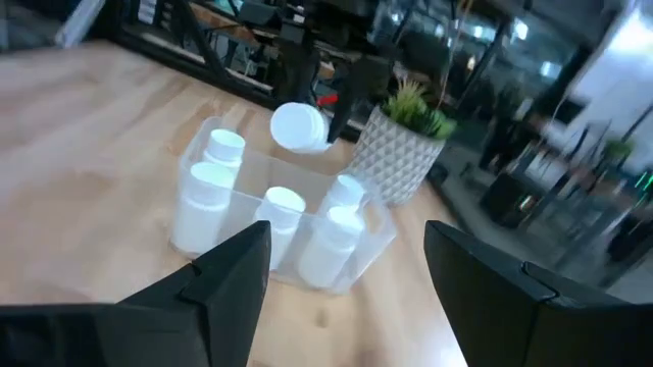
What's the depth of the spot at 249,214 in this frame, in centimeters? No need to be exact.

From where the picture was taken, the spot at 249,214 is about 27 cm away.

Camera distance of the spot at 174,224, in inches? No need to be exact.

The spot at 174,224 appears at a camera distance of 11 in.

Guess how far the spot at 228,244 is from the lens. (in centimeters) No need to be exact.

The camera sees the spot at 228,244 at a depth of 9 cm.

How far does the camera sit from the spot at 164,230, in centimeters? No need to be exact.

The camera is separated from the spot at 164,230 by 30 cm.

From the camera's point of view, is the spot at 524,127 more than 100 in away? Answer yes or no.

yes

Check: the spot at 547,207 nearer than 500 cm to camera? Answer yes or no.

yes

